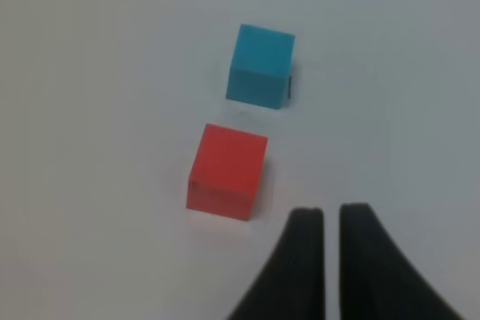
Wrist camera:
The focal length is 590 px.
Input: Question for the scene: gripper goes 200 millimetres ahead in its facing direction — is the blue cube located at (260, 65) still beyond it?
Output: yes
Input: Is the gripper to the left of the blue cube located at (260, 65) in the image?
Output: no
